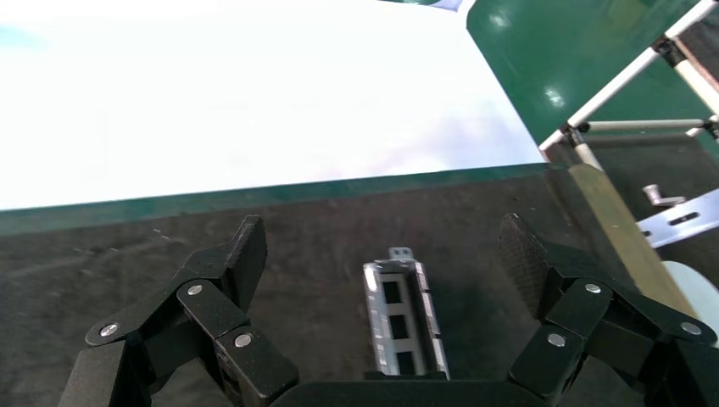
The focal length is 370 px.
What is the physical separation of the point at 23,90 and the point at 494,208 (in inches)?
12.79

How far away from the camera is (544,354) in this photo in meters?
0.079

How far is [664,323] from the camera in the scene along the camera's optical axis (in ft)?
0.303

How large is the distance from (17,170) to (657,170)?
1.505 meters

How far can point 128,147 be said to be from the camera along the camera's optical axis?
0.759 ft

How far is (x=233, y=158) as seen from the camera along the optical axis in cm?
25.5

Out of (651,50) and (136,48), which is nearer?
(136,48)

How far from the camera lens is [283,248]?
8.57 inches

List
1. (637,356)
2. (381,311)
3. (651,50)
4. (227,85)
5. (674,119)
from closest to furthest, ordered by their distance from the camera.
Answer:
(637,356), (381,311), (227,85), (651,50), (674,119)

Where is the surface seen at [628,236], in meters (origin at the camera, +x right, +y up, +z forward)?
(0.221, -0.024, 0.302)

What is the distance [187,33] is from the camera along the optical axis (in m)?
0.291

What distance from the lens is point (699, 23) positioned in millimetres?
773

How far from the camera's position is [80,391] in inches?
2.87

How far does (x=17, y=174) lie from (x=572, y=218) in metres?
0.377

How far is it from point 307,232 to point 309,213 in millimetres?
14

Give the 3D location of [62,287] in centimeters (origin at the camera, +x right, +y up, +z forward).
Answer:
(-14.4, -3.8, 17.6)

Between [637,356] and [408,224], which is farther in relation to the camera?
[408,224]

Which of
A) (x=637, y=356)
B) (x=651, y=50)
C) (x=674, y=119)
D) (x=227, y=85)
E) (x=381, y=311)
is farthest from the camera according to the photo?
(x=674, y=119)

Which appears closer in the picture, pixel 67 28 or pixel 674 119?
pixel 67 28

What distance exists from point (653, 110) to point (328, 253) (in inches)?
61.64

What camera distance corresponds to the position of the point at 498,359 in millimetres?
226

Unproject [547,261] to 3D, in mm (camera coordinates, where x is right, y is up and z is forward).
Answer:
(62, -18, 122)

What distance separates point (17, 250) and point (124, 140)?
86mm
